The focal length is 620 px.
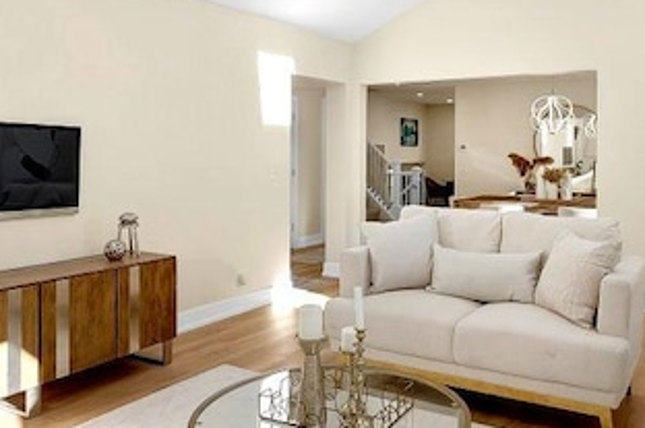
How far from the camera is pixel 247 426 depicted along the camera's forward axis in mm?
2267

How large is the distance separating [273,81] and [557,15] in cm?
249

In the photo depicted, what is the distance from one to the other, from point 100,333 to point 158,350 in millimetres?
677

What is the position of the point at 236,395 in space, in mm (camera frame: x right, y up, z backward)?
(-308, -671, -2484)

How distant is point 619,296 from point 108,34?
335 centimetres

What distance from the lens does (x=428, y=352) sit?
316 cm

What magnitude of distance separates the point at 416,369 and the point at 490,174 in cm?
567

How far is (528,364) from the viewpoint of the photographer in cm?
285

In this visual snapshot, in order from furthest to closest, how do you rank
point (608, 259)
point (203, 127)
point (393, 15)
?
point (393, 15)
point (203, 127)
point (608, 259)

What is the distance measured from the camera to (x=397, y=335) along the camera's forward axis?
326 cm

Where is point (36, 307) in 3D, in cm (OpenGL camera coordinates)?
(-137, -43, -327)

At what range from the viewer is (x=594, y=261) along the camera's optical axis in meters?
2.90

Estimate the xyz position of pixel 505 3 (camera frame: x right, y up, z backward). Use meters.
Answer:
(1.64, 1.88, -5.27)

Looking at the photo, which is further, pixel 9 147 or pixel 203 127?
pixel 203 127

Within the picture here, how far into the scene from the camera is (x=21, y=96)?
3627 mm

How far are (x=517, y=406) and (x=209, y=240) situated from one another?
262 centimetres

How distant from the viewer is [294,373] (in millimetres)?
2670

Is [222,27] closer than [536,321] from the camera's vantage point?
No

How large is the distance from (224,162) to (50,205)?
1.45 m

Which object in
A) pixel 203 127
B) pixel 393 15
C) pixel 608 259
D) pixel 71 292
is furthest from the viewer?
pixel 393 15

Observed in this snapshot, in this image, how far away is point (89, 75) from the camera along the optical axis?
13.0 feet

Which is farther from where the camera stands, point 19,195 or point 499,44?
point 499,44

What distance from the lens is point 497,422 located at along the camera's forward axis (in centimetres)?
298
